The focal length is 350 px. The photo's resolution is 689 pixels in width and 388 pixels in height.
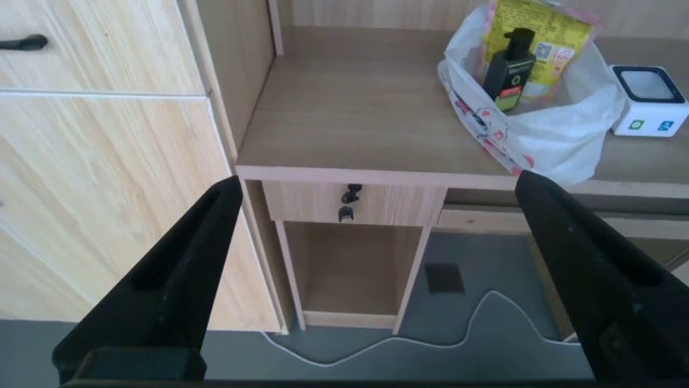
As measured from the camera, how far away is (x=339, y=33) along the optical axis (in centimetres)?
70.0

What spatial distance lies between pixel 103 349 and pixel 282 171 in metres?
0.414

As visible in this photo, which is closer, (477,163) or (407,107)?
(477,163)

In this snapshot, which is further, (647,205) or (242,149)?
(647,205)

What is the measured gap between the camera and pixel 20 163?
0.475 m

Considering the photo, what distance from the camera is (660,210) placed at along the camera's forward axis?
0.553 meters

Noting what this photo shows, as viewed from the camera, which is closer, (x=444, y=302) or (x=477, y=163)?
(x=477, y=163)

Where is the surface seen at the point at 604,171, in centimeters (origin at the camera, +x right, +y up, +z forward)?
(35.4, 4.4, 47.6)

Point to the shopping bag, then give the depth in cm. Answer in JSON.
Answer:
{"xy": [549, 123], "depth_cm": 37.9}

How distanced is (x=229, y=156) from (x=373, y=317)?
0.599 meters

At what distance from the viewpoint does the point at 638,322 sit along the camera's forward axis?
7.2 cm

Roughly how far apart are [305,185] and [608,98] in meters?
0.364

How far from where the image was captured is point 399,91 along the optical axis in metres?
0.582

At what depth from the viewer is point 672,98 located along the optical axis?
499 millimetres

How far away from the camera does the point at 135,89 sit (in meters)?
0.386

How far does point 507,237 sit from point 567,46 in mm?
766

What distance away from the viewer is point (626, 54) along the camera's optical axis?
0.682 meters

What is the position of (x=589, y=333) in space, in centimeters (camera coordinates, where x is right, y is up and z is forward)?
(6.1, -3.2, 8.8)
